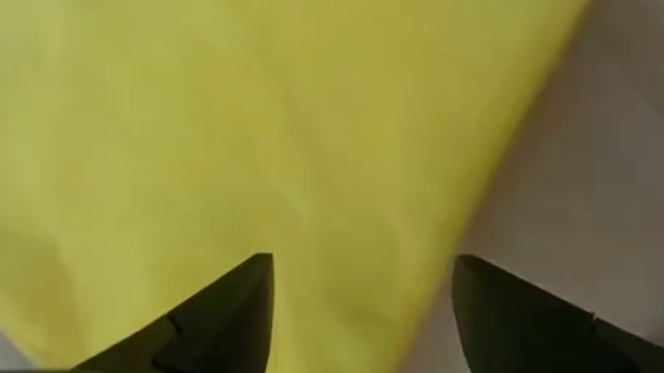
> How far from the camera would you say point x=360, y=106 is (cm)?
Approx. 13.6 centimeters.
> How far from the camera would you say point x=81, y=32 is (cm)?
Approx. 16.7 centimeters.
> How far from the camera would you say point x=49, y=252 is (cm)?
Approx. 19.1 centimeters.
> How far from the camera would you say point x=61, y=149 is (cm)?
Approx. 18.0 centimeters.
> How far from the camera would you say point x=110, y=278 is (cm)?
Approx. 18.1 centimeters.
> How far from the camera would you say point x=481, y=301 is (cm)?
Approx. 9.2 centimeters.
